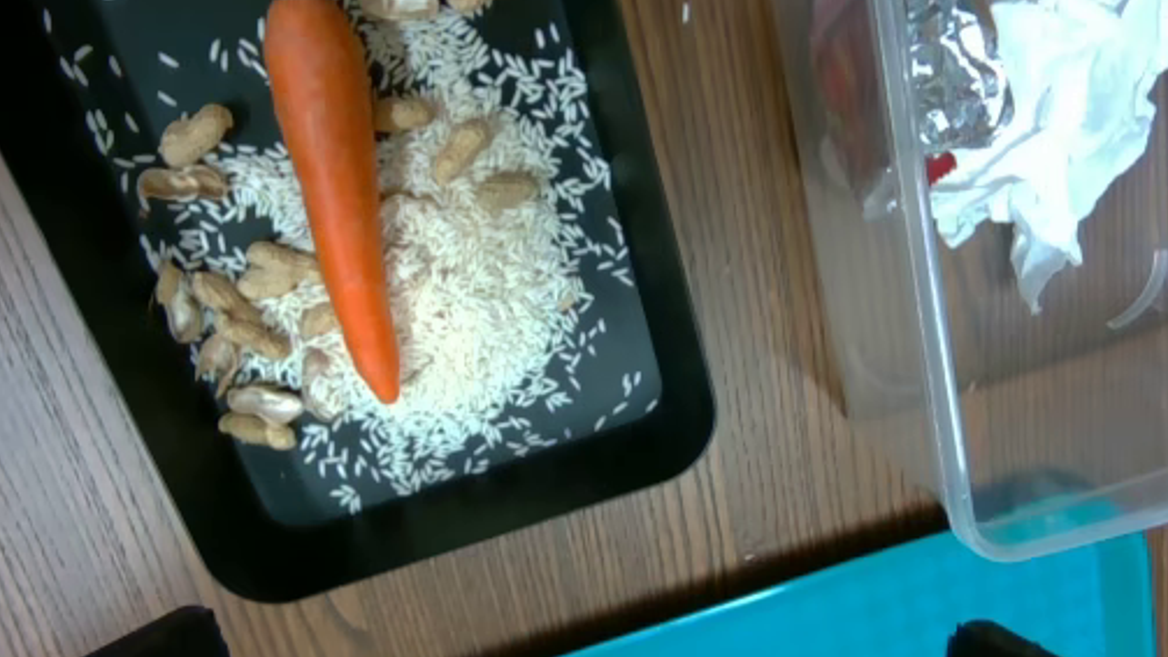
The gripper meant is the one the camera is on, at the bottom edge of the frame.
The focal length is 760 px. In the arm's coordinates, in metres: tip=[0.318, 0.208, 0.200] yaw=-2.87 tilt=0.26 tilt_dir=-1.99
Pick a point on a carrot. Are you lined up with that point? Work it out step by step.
Carrot: at (314, 47)
Spot straight below the gripper: (498, 339)
Error right in the picture ~ -0.055 m
Error up in the picture ~ 0.096 m
Picture right, in the arm's axes = (cos(yaw), sin(yaw)) = (cos(-2.87), sin(-2.87)) = (-0.963, -0.268)
Picture up, in the arm's axes = (-sin(yaw), cos(yaw)) = (0.268, -0.963)
Move = error right * picture right + error up * picture up = -0.055 * (-0.963, -0.268) + 0.096 * (0.268, -0.963) = (0.079, -0.078) m
Target = tip + move = (0.318, 0.208) + (0.079, -0.078) = (0.397, 0.130) m
Length of the move = sqrt(0.079**2 + (-0.078)**2) = 0.111 m
Lined up (within 0.02 m)? 0.111 >= 0.02, so no
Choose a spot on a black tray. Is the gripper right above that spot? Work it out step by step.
Black tray: at (284, 553)
Spot straight below the gripper: (498, 339)
Error right in the picture ~ -0.085 m
Error up in the picture ~ -0.081 m
Picture right, in the arm's axes = (cos(yaw), sin(yaw)) = (cos(-2.87), sin(-2.87)) = (-0.963, -0.268)
Picture up, in the arm's axes = (-sin(yaw), cos(yaw)) = (0.268, -0.963)
Move = error right * picture right + error up * picture up = -0.085 * (-0.963, -0.268) + (-0.081) * (0.268, -0.963) = (0.060, 0.101) m
Target = tip + move = (0.318, 0.208) + (0.060, 0.101) = (0.378, 0.309) m
Length of the move = sqrt(0.060**2 + 0.101**2) = 0.117 m
Lined up (within 0.02 m)? 0.117 >= 0.02, so no
